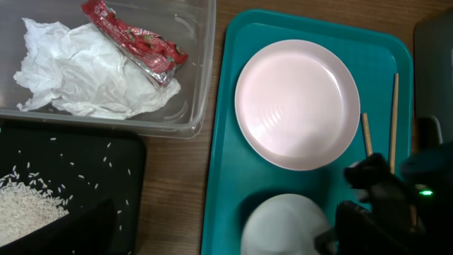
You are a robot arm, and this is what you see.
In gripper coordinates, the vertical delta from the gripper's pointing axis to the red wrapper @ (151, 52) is 3.2 cm up.
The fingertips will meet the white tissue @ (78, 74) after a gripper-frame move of 18.1 cm left, 0.8 cm up and 20.7 cm forward.
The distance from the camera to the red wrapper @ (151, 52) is 28.6 cm.
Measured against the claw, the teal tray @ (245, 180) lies right.
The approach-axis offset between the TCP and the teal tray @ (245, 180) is 18.8 cm.
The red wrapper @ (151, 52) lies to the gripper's left.
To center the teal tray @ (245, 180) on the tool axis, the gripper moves 2.7 cm right and 13.7 cm down.
